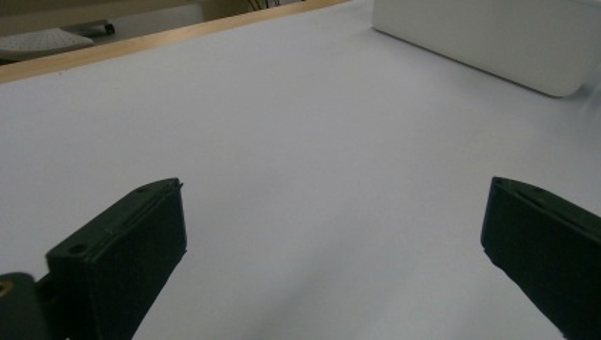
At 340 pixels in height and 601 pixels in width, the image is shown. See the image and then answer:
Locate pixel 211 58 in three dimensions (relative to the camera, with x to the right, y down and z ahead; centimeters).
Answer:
(-10.0, -12.6, 34.9)

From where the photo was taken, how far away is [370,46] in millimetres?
403

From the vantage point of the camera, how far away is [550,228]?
0.069 metres

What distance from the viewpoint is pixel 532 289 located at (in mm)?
75

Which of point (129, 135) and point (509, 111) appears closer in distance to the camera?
point (129, 135)

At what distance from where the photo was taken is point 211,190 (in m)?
0.206

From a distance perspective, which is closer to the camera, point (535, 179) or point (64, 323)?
point (64, 323)

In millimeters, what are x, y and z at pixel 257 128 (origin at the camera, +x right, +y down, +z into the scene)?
(-35, -35, 259)

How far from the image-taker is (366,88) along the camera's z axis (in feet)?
1.049

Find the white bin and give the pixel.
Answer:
(489, 43)

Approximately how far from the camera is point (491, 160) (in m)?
0.247

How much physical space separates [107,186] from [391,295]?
0.624 ft

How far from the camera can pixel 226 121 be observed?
0.867 ft

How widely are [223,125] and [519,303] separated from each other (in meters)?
0.233

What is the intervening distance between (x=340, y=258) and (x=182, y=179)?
0.392 ft

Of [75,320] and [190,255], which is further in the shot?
[190,255]

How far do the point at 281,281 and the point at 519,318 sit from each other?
124 mm

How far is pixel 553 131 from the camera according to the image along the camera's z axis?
0.932 feet
